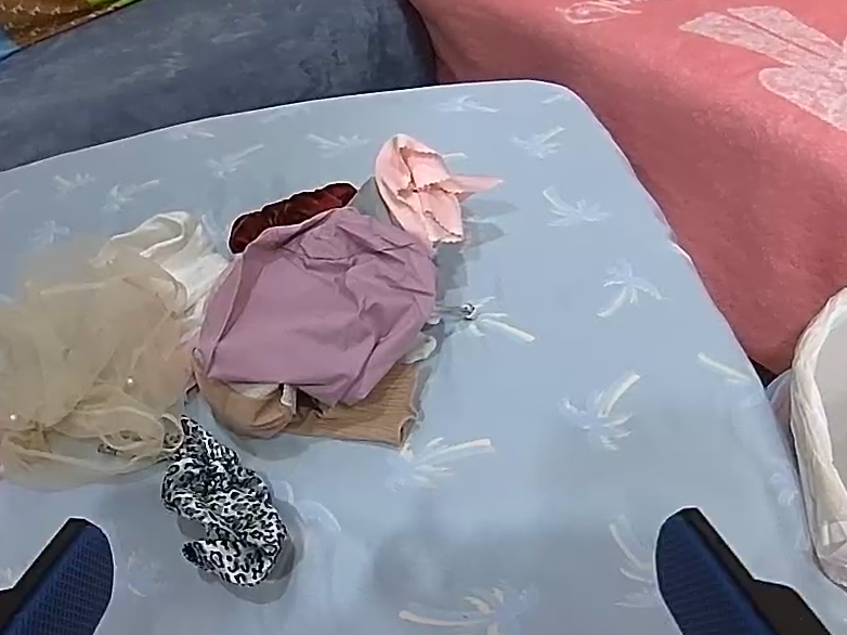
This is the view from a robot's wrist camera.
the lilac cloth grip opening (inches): 4.0
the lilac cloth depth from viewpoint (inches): 12.6
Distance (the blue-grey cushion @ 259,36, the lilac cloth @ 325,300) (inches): 24.1
